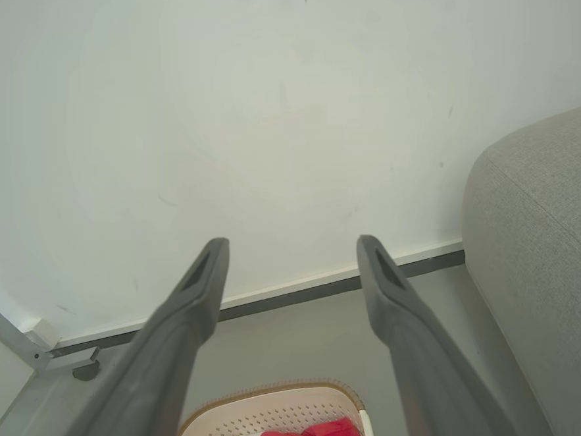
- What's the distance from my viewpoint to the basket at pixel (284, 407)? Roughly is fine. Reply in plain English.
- Roughly 47 cm.
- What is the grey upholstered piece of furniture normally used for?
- Sitting or lounging
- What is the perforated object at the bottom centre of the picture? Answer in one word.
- Basket
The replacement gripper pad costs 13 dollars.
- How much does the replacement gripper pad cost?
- It costs 13 dollars.
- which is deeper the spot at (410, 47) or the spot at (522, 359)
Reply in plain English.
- I think the spot at (410, 47).
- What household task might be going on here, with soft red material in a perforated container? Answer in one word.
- Tidying
